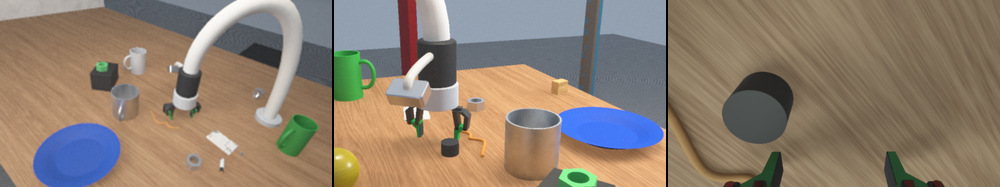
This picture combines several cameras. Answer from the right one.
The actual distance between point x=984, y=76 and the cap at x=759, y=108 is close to 121mm.
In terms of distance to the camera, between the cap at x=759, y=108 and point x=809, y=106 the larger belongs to point x=809, y=106.
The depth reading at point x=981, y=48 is 122mm.
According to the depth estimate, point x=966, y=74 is 129mm from the camera.
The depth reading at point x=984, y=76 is 129mm.
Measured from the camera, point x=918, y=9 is 113mm away.
